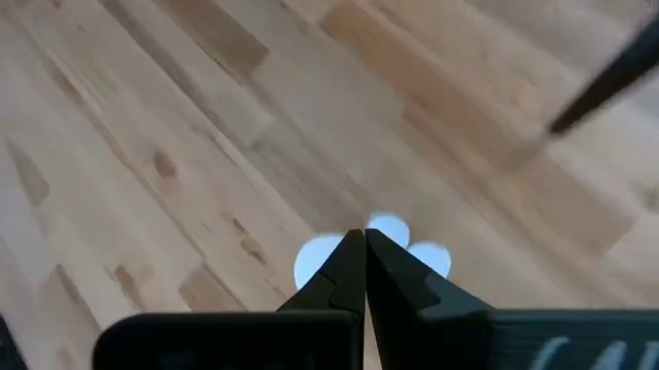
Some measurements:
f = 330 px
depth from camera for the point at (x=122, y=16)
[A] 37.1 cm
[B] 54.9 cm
A
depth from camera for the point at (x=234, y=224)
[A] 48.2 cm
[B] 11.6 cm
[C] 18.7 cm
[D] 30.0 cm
D
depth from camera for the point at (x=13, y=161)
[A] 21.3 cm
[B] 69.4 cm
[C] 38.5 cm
C
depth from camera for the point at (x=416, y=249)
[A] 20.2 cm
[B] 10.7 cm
A
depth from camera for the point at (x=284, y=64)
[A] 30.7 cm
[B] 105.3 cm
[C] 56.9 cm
A
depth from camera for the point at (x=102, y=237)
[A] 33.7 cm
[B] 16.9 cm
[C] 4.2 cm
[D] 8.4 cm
A
